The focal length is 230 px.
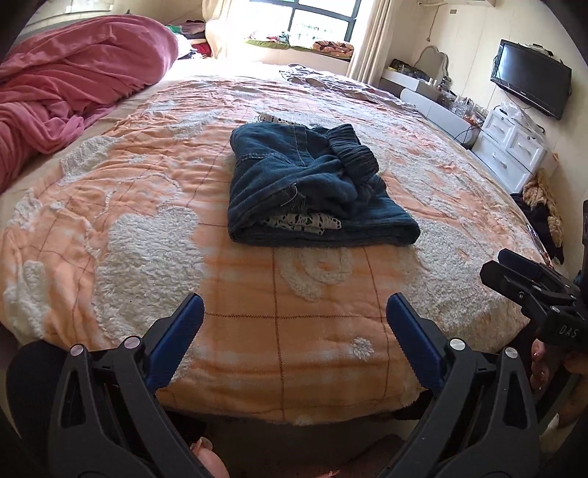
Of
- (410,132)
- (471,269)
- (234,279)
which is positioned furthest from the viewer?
(410,132)

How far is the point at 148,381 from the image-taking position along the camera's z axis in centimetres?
5.2

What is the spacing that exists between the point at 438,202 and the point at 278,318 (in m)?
0.314

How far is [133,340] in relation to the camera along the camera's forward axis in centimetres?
6.3

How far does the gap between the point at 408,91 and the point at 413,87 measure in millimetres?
117

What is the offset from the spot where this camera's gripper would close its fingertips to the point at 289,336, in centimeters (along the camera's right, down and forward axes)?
(-0.3, 3.2, 0.8)

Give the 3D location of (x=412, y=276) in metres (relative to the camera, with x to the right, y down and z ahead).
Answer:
(0.109, 0.038, 0.187)

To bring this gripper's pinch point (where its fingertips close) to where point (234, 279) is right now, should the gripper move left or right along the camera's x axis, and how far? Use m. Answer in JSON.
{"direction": "left", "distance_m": 0.042}

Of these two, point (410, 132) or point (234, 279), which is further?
point (410, 132)

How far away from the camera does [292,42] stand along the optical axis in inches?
81.21

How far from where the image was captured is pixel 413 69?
2.037 metres

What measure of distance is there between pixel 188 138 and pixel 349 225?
27.1cm

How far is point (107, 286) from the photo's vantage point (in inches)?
4.76

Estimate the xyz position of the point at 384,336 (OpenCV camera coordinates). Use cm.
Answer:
(6.9, 7.6, 14.9)

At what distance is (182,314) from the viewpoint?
3.38 inches

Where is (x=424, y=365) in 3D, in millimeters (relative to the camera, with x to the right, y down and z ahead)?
(50, 49, 65)

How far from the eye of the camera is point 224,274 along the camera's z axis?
155mm

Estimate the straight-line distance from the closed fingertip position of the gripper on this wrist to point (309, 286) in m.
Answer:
0.034

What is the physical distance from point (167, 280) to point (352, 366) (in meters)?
0.143

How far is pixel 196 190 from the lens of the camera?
22.0 centimetres

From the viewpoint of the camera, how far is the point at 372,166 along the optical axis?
20.3 centimetres

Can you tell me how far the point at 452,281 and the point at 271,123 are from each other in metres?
0.264

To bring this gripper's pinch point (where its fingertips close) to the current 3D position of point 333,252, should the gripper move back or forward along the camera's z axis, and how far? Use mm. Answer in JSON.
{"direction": "forward", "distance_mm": 56}

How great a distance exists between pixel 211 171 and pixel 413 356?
0.263 m

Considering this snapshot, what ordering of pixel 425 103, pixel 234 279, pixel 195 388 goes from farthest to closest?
pixel 425 103 → pixel 234 279 → pixel 195 388

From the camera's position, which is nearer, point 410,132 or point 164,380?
point 164,380
